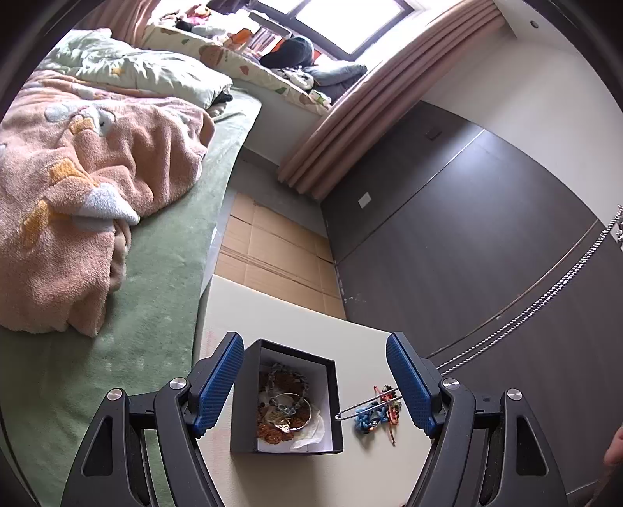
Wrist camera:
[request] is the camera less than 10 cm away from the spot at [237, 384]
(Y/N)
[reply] N
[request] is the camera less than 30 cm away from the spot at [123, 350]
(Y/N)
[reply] Y
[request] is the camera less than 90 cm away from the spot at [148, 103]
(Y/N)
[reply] Y
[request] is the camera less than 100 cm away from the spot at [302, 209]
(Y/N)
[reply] N
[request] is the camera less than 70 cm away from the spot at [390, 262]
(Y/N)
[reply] N
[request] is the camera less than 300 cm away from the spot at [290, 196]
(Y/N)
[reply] Y
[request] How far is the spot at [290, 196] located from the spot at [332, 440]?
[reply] Best guess: 162.2 cm.
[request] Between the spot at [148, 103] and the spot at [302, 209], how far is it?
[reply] They're about 133.4 cm apart.
